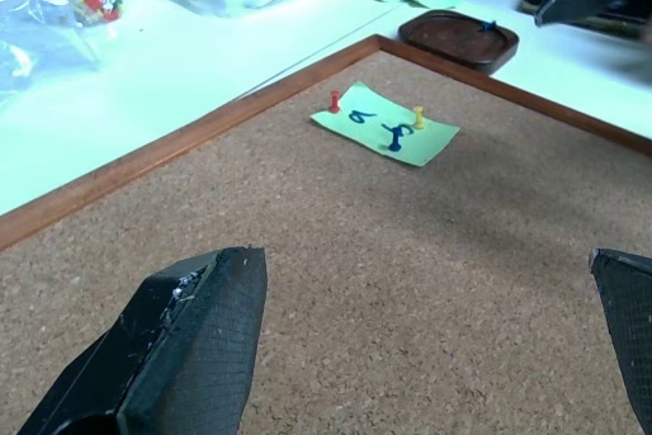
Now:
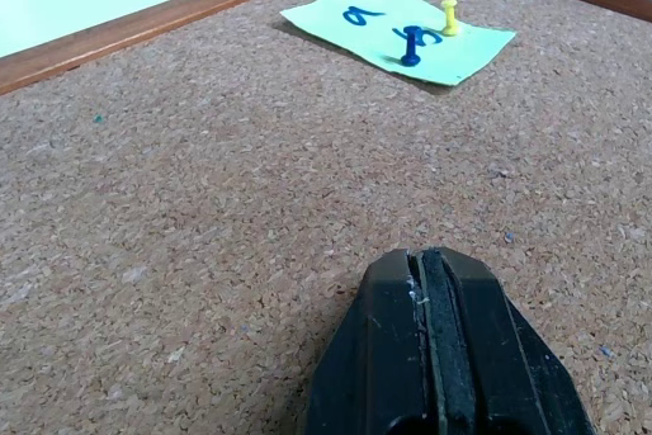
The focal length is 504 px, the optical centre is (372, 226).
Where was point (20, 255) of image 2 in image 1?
hidden
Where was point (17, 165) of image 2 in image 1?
[175, 218]
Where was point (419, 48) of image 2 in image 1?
[400, 139]
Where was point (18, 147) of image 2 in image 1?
[172, 207]
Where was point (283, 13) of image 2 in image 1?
[311, 115]
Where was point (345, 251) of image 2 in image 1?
[369, 264]
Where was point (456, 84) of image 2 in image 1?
[423, 165]
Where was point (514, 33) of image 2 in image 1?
[459, 127]
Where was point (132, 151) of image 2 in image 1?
[239, 209]
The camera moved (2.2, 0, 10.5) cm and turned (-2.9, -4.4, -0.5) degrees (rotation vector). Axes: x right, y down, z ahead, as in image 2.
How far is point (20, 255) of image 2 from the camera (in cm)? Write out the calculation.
In image 1: hidden, so can't triangulate
Depth by eye ≈ 11.2 cm
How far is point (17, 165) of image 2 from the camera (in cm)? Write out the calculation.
In image 1: (175, 218)
Lens distortion: too large to triangulate
Depth by eye ≈ 13.2 cm
